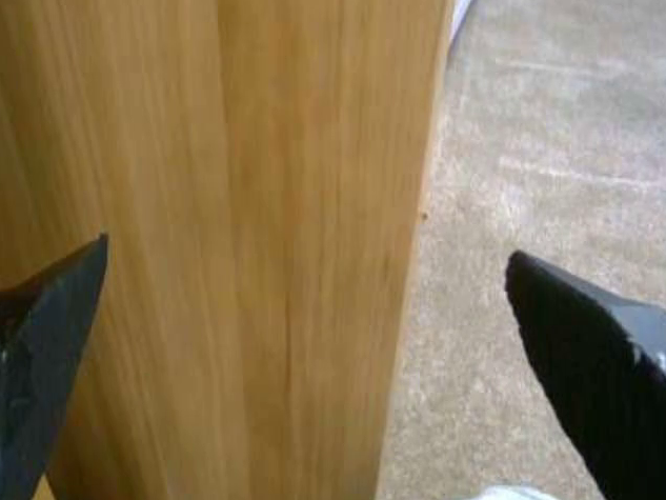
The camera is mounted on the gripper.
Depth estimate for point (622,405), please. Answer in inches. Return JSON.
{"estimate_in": 3.7}
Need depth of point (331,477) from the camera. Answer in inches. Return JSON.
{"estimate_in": 12.7}
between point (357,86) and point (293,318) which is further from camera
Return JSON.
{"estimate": "point (293,318)"}
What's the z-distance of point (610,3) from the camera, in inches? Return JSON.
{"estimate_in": 56.3}
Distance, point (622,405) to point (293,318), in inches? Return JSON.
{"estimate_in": 7.9}
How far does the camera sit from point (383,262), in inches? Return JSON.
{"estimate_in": 9.8}
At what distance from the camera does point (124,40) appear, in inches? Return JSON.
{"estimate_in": 9.4}
